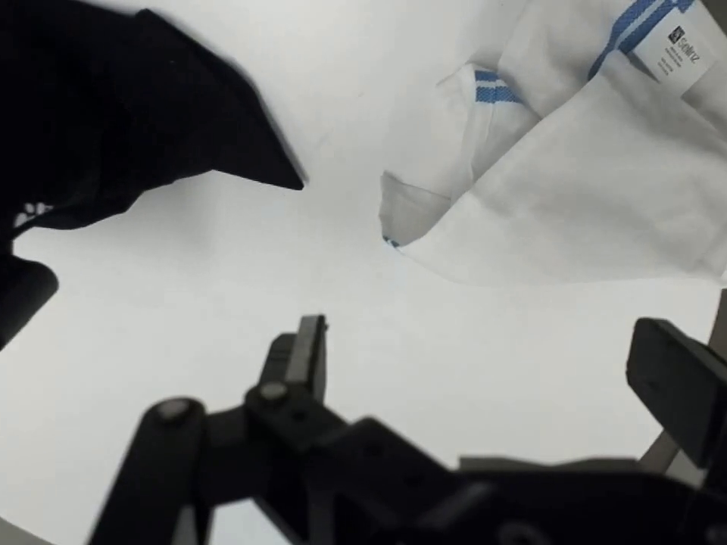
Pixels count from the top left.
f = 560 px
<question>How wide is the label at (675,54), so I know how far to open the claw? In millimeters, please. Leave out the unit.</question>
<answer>50</answer>
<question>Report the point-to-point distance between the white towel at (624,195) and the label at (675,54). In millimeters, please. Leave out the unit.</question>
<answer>112</answer>
